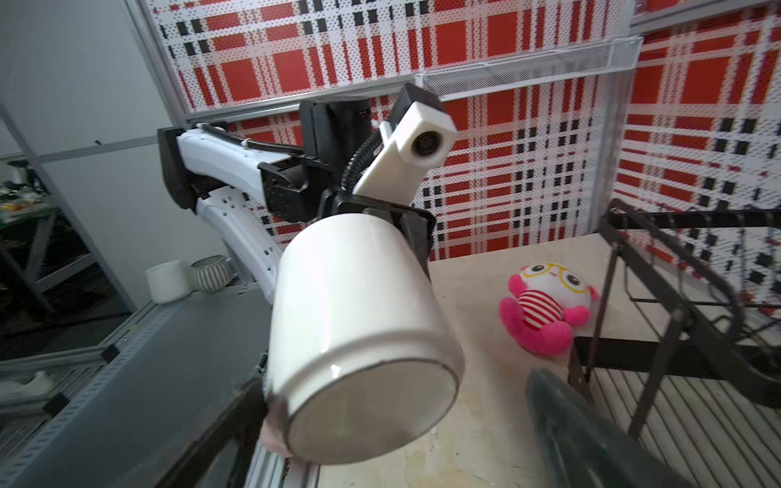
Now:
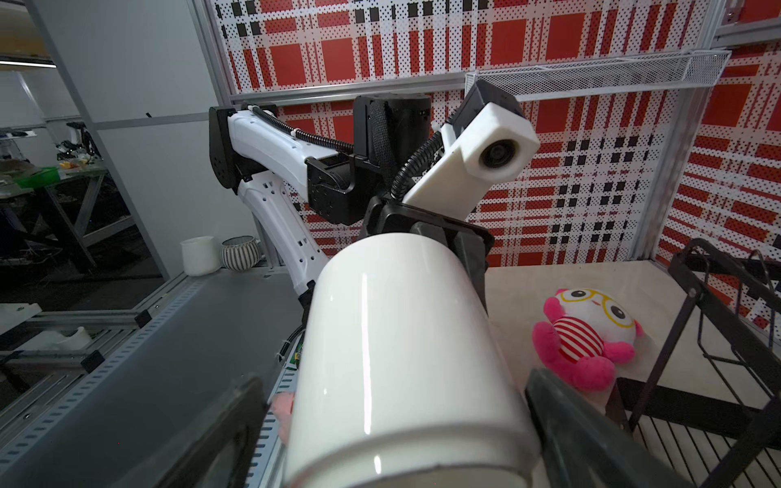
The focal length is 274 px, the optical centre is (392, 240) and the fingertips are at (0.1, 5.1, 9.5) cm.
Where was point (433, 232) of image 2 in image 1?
[379, 213]
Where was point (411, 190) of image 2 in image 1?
[359, 181]
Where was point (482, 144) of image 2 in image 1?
[411, 136]
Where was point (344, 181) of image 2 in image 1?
[298, 180]
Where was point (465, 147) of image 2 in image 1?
[399, 139]
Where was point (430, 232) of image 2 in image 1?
[377, 213]
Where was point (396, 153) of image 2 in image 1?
[343, 150]
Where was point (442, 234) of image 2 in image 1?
[388, 216]
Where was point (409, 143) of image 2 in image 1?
[354, 140]
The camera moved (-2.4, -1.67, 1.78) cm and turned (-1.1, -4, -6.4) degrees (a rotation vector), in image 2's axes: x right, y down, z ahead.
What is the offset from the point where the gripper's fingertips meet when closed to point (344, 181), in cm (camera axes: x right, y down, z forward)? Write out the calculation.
Same point in image 1: (298, 180)
Lens distortion: small
With the camera's turn undone = (298, 180) rotated by (1.1, 4, 6.4) degrees = (326, 167)
Parallax in x = 326 - 344 = -18 px
Pixels from centre = 326 - 392 = -66 px
Depth = (focal length * move right - pixels from centre * move ahead) / parallax = (274 * (-2.4) - (-66) * 1.78) / (-18) = (-657.6 - (-117.48)) / (-18) = -540.12 / (-18) = 30.0 cm
Right of the camera ≈ -5.3 cm
Down from the camera ≈ -6.1 cm
From the fingertips = (right, down, depth) - fingertips = (-5.3, -6.1, 30.0) - (0.1, 5.1, 9.5) = (-5.4, -11.2, 20.5) cm
Between the fingers? no
